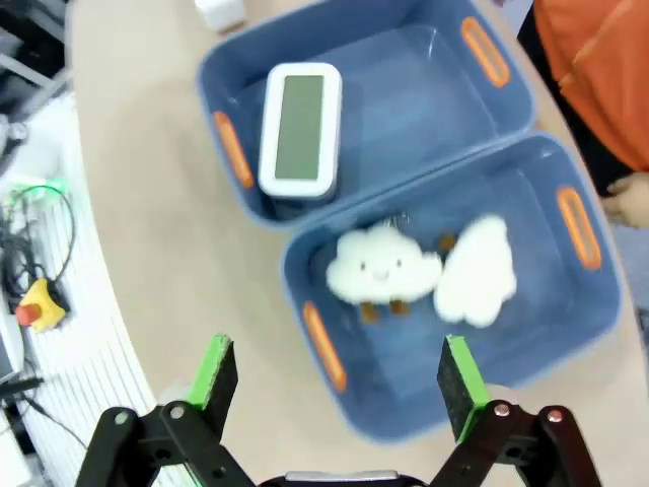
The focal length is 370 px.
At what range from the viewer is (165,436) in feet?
0.284

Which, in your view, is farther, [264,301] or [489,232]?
[264,301]

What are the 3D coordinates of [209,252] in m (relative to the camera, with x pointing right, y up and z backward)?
(-0.130, -0.002, -0.396)

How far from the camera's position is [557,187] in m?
0.305

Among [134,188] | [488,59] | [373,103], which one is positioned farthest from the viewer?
[134,188]

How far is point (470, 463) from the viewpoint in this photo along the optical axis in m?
0.074

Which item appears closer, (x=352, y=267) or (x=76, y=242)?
(x=352, y=267)

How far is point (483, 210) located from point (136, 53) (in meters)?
0.504

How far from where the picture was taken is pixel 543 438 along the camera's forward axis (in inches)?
3.19

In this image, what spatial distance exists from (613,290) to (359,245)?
0.248 m

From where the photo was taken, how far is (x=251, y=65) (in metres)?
0.355

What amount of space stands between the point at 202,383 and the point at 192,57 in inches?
17.52

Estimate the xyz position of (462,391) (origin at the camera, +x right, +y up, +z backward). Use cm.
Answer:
(4.4, -4.6, -10.7)

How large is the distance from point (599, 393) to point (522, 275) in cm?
19.4

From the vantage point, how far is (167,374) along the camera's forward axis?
0.394 meters

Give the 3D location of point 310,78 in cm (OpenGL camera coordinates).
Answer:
(-1.5, 16.7, -32.9)

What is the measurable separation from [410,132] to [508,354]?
25.6cm

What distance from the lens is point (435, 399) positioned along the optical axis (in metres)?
0.320

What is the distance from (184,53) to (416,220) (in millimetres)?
368

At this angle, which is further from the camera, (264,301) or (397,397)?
(264,301)

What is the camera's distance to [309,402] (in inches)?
14.72

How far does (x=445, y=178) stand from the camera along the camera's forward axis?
301mm

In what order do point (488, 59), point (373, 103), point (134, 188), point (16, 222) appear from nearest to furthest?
point (488, 59) < point (373, 103) < point (134, 188) < point (16, 222)
